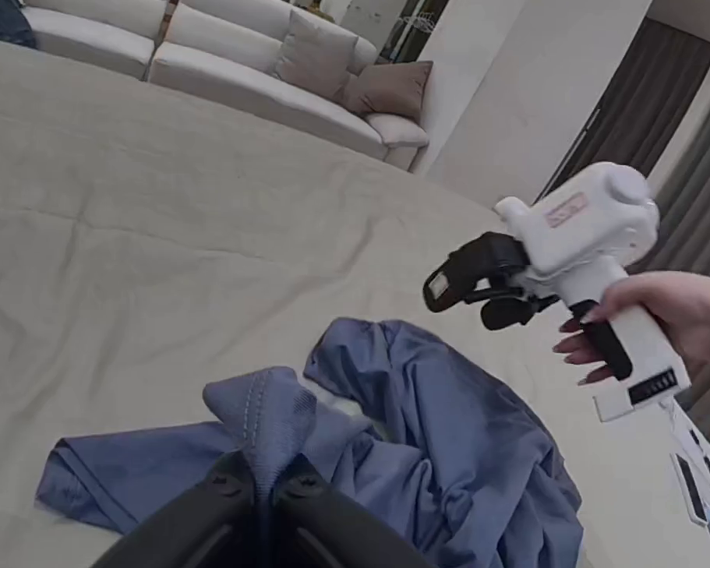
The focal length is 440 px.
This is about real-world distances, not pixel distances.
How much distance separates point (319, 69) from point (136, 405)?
2.229m

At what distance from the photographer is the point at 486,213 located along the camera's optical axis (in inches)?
52.26

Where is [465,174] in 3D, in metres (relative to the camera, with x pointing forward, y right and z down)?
(2.198, 0.578, -0.547)

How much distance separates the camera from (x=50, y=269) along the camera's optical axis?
292mm

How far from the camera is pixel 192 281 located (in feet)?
1.252

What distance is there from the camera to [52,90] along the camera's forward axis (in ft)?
1.782

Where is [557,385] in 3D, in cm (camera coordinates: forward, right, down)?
(62.9, 31.2, 15.3)

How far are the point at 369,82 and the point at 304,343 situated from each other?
2.090 metres

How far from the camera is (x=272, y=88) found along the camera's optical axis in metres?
1.840

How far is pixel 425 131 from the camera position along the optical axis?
2169 millimetres

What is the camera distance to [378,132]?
2108 mm

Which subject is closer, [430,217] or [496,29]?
[430,217]

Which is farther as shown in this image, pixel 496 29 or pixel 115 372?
pixel 496 29

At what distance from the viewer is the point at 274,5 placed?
79.05 inches

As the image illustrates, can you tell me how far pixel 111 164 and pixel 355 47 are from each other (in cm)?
216.7

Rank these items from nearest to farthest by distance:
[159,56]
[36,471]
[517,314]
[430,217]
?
[36,471], [517,314], [430,217], [159,56]

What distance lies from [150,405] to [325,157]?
751 mm

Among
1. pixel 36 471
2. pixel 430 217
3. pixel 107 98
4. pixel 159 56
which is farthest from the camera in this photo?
pixel 159 56

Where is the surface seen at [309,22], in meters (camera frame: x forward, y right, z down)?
(2.055, -0.193, -1.374)

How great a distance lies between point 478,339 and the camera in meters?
0.600

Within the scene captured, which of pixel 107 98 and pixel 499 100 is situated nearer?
pixel 107 98

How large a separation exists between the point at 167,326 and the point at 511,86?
82.99 inches

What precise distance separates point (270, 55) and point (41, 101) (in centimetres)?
182.3
